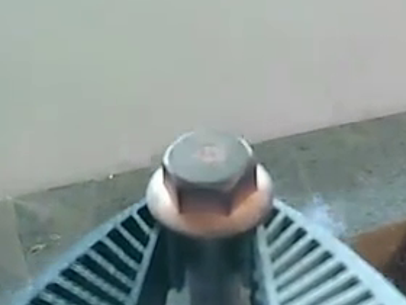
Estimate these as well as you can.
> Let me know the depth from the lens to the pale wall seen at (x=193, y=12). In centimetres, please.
52.7
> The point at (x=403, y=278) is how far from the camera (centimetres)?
46.1
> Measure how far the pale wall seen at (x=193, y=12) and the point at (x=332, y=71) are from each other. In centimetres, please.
16.9
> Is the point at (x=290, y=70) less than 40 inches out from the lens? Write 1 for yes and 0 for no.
1
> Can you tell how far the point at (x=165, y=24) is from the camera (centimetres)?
52.2
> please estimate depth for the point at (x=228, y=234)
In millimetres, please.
109
